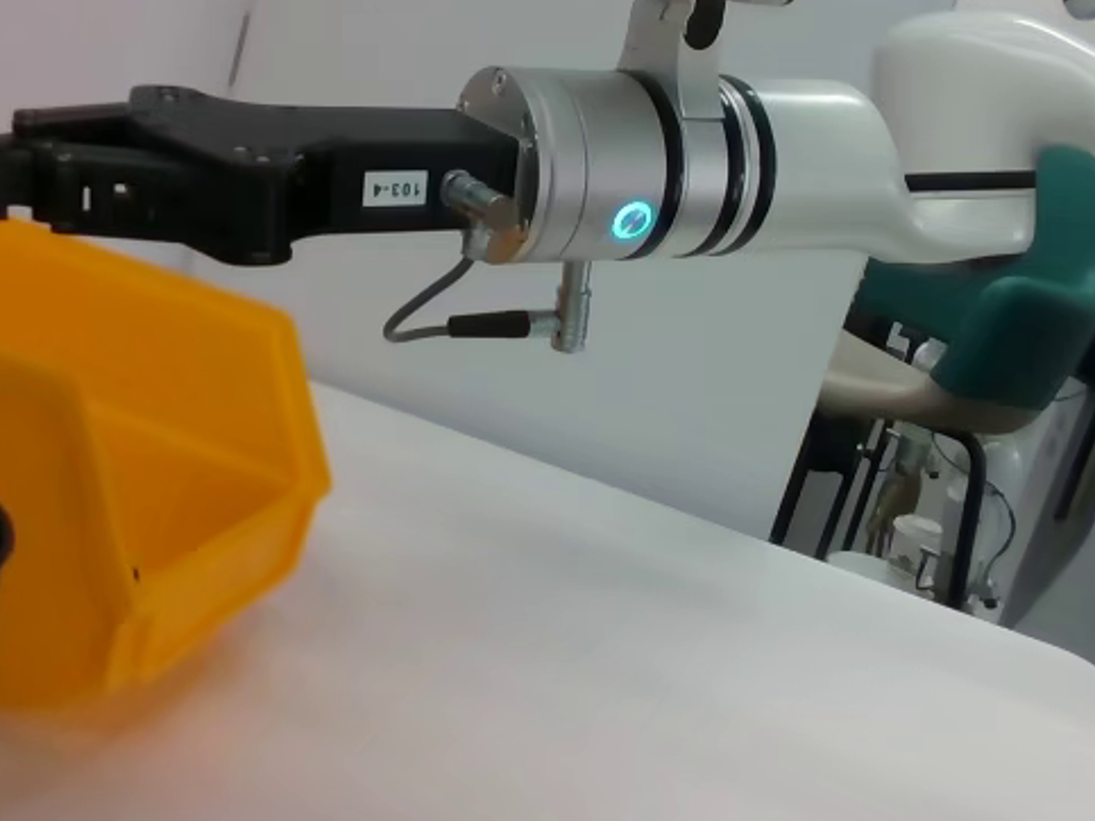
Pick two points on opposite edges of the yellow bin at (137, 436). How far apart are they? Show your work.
Actual size: about 17.2 cm
Edge pixels: (116, 723), (146, 263)
Size in the image = sqrt((146 - 116)^2 + (723 - 263)^2) = 461 px
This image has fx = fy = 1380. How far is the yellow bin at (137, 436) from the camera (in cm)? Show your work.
Depth = focal length * actual size / size in the image = 1380 * 17.2 / 461 = 51.5 cm
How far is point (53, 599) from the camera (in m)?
0.417
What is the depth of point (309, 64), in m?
0.841
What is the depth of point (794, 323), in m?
0.818
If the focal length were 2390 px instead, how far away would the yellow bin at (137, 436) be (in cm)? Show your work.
Depth = focal length * actual size / size in the image = 2390 * 17.2 / 461 = 89.2 cm
